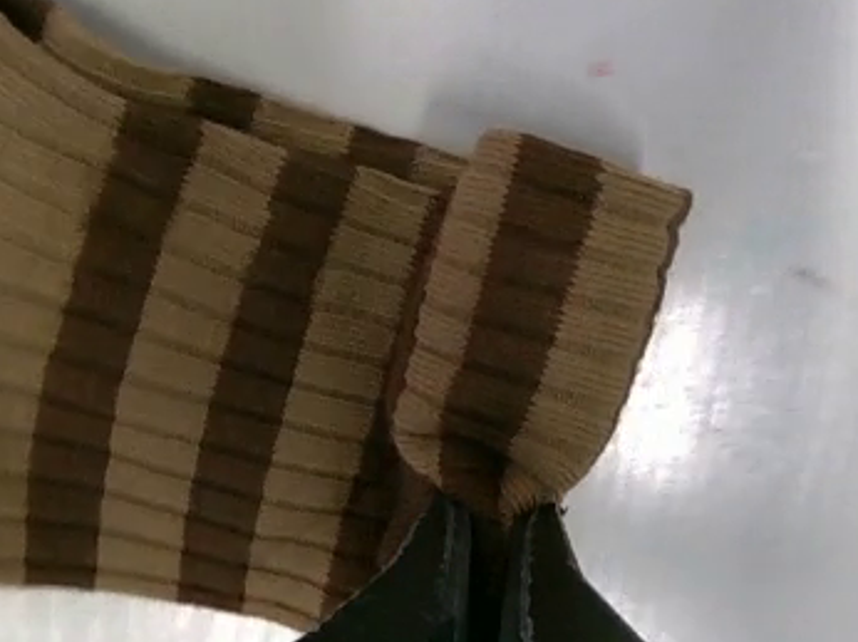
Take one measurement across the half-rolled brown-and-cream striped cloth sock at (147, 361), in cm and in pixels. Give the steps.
Actual size ≈ 8.1 cm
Edge pixels: (90, 585), (220, 84)
Apparent size = √((220 − 90)² + (585 − 84)²) = 518 px
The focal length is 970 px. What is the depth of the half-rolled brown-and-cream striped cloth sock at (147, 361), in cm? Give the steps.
Depth = focal length × actual size ÷ apparent size = 970 × 8.1 ÷ 518 = 15.2 cm
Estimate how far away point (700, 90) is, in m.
0.154
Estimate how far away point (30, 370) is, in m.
0.142
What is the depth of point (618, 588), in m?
0.173
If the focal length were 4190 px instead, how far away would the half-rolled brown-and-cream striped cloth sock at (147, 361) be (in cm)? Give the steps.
Depth = focal length × actual size ÷ apparent size = 4190 × 8.1 ÷ 518 = 65.5 cm
